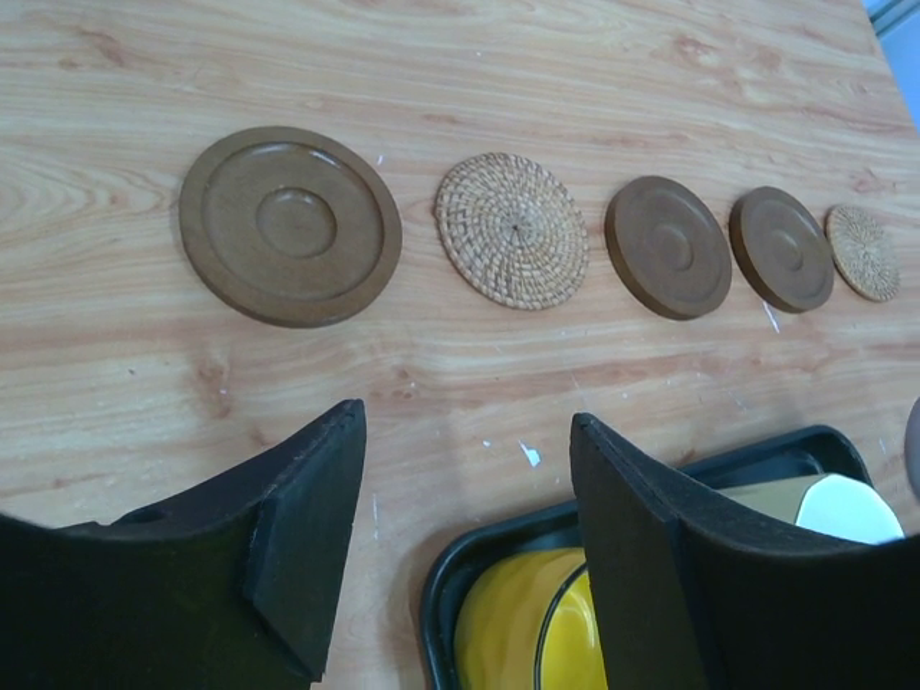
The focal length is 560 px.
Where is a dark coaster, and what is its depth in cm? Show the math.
Position in the image: (292, 229)
Endpoints: (187, 176), (389, 277)
Span in pixels = √((389 − 187)² + (277 − 176)²) = 226 px
Real span ≈ 10.8 cm
Distance from the camera = focal length × real span / span in pixels = 560 × 10.8 / 226 = 26.8 cm
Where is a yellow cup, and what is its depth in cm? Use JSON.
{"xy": [525, 633], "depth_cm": 20.7}
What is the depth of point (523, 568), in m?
0.23
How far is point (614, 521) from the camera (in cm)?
10.0
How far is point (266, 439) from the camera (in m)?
0.26
